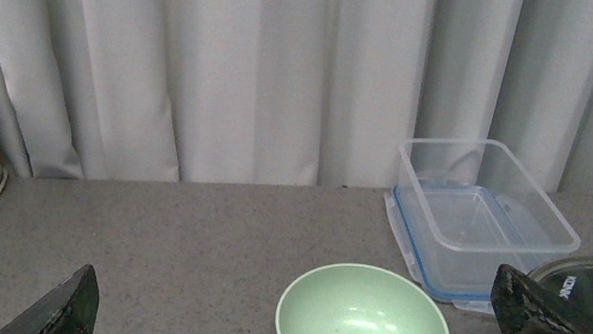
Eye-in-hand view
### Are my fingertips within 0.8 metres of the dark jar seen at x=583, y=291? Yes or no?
yes

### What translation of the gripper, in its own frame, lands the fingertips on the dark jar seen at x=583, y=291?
0.269 metres right, then 0.213 metres down, then 0.214 metres forward

